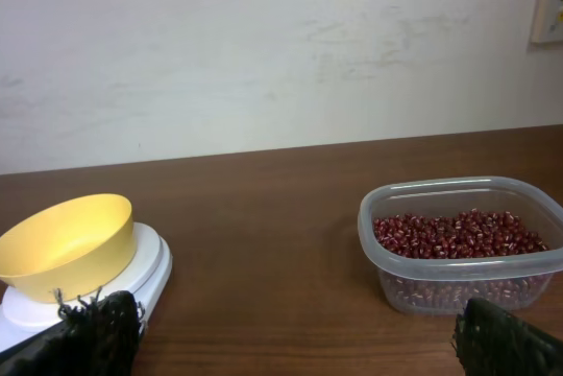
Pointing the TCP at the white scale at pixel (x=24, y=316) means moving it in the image down.
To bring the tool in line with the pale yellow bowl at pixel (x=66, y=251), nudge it left.
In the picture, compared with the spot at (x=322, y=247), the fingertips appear lower.
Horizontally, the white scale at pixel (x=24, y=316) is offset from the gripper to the left.
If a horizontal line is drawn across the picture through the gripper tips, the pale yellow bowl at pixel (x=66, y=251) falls above it.
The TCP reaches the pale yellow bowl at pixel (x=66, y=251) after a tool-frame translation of 249 mm to the left, 135 mm down and 218 mm forward.
